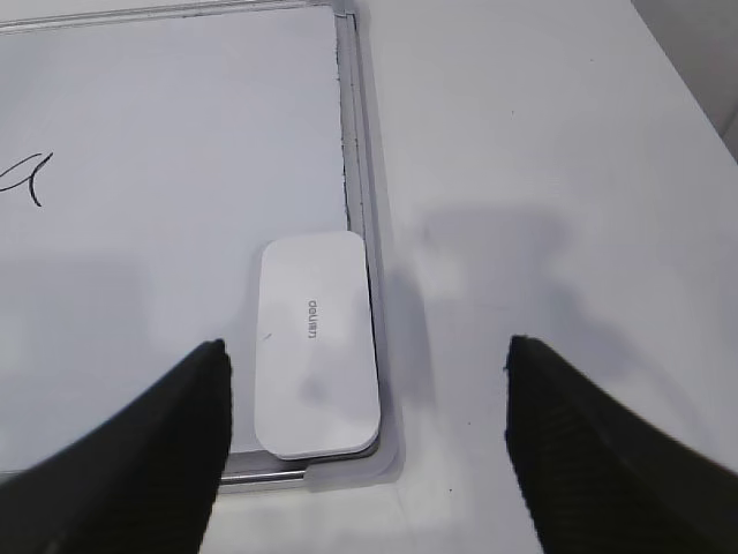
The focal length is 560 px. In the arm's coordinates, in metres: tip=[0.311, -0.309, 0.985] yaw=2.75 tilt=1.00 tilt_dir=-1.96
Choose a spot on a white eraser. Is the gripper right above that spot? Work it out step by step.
White eraser: pixel (315, 341)
Going straight down, the gripper lands at: (363, 515)
Error right in the picture ~ -0.024 m
Error up in the picture ~ 0.077 m
Picture right, in the arm's axes = (cos(yaw), sin(yaw)) = (cos(2.75), sin(2.75)) = (-0.924, 0.382)
Picture up, in the arm's axes = (-sin(yaw), cos(yaw)) = (-0.382, -0.924)
Move = error right * picture right + error up * picture up = -0.024 * (-0.924, 0.382) + 0.077 * (-0.382, -0.924) = (-0.007, -0.080) m
Target = tip + move = (0.311, -0.309) + (-0.007, -0.080) = (0.304, -0.389) m
Length of the move = sqrt((-0.007)**2 + (-0.080)**2) = 0.080 m
Lined up (within 0.02 m)? 0.080 >= 0.02, so no
